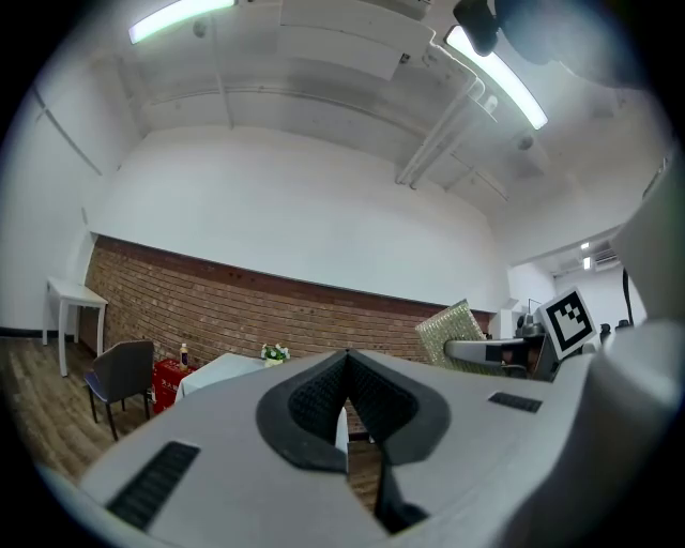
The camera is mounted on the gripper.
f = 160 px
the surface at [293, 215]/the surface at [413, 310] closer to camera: the surface at [293, 215]
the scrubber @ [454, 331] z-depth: 0.20 m
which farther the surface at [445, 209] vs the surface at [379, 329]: the surface at [445, 209]
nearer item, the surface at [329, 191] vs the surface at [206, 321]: the surface at [206, 321]
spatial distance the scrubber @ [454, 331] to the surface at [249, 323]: 1.32 m
